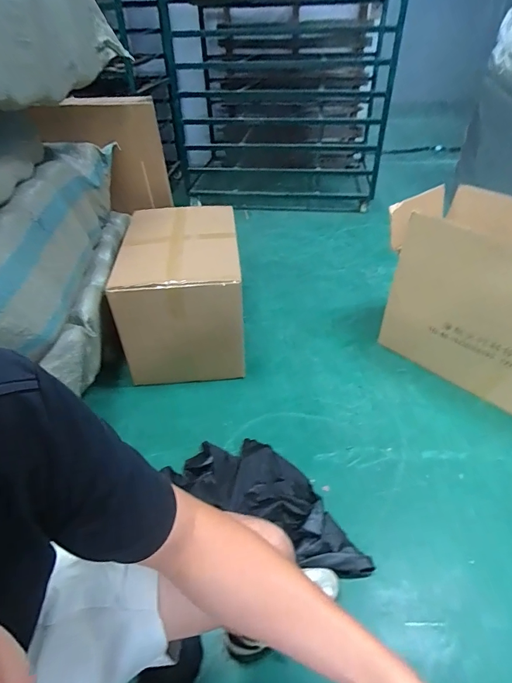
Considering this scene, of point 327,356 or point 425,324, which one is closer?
point 425,324

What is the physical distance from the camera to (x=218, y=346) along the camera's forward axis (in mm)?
1306

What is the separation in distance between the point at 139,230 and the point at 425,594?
54.55 inches

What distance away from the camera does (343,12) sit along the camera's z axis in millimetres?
2180

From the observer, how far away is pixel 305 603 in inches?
14.53

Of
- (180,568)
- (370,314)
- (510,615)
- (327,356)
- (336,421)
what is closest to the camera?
(180,568)

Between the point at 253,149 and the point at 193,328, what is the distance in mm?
1670

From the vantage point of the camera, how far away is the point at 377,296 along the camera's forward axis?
176.7cm

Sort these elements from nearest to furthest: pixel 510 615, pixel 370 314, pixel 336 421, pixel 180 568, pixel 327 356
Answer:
pixel 180 568 < pixel 510 615 < pixel 336 421 < pixel 327 356 < pixel 370 314

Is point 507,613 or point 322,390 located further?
point 322,390

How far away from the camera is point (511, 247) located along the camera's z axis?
111.3cm

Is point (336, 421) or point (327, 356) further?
point (327, 356)

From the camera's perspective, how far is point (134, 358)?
1295mm

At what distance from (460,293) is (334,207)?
132.0 centimetres

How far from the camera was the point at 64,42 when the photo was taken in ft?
3.086

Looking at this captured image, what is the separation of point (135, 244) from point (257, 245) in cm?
87.4

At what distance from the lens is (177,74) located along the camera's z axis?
1.975 meters

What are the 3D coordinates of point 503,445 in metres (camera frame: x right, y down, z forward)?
(0.737, 0.309, 1.155)

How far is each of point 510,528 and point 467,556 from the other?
0.493ft

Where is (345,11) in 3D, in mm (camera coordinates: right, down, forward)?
(505, -1854, 2183)

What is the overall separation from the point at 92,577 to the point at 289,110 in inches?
110.41

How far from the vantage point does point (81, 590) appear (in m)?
0.446

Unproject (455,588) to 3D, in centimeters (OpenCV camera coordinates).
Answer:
(45.3, 56.2, 88.3)
